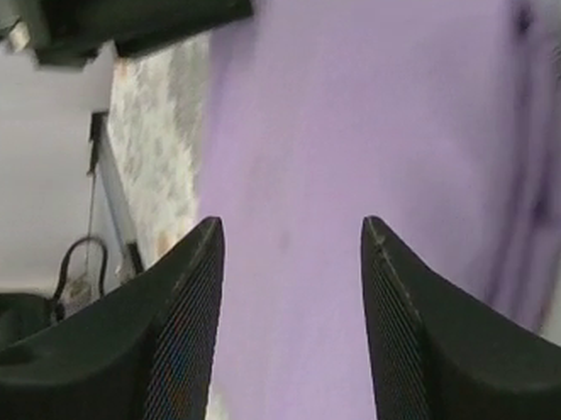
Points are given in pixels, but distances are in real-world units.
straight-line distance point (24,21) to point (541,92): 8.2 in
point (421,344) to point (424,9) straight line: 5.4 in
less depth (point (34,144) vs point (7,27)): point (7,27)
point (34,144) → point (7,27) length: 21.0 in
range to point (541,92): 6.4 in
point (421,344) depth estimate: 3.2 in
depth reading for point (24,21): 10.6 in
